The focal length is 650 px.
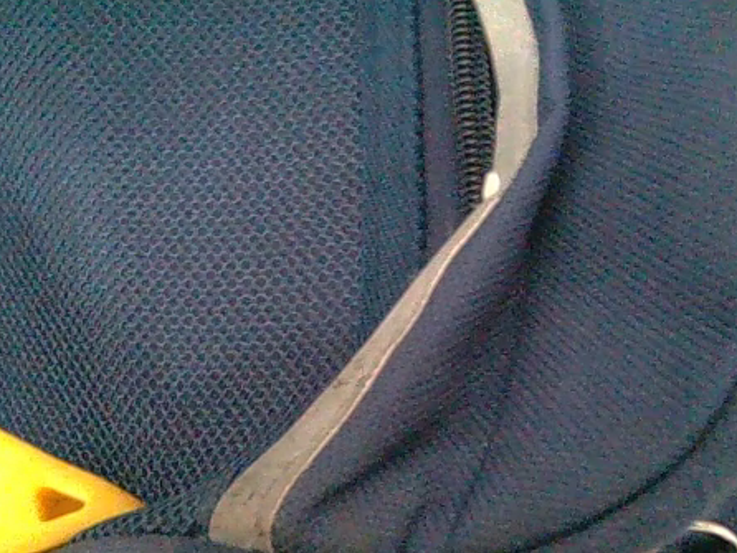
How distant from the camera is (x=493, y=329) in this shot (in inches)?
3.05

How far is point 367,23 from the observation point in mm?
110

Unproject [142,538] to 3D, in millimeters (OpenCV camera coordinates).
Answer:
(-28, 33, 78)

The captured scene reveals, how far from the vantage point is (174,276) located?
11.2 centimetres

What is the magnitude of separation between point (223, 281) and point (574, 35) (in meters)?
0.064

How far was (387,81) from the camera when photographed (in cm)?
10.7

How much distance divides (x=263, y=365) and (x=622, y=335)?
0.189ft

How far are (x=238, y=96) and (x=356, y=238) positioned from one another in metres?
0.033

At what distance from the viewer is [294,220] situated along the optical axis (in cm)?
10.8

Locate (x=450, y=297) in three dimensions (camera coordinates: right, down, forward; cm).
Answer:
(1.0, 0.3, 7.6)

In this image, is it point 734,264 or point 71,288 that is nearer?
point 734,264

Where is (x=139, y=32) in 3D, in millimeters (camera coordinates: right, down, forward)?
(-41, -44, 119)

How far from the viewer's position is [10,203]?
12.3 cm

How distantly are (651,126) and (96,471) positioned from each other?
10.1 cm

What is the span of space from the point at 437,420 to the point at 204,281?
0.054 m

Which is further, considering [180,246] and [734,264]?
[180,246]

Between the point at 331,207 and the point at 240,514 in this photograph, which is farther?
the point at 331,207

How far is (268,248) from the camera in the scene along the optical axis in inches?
4.25

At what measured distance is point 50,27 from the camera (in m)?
0.121

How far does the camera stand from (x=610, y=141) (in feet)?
0.260

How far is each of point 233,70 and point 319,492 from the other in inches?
3.03
